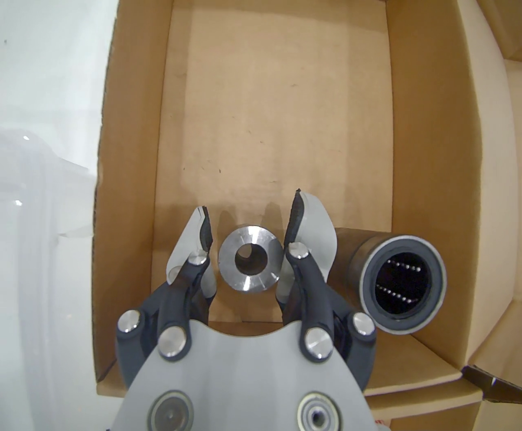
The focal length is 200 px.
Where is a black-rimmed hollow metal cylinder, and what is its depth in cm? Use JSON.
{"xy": [394, 276], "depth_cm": 11.0}
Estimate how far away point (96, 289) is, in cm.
8.7
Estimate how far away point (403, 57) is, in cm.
15.2
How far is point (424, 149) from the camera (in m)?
0.138
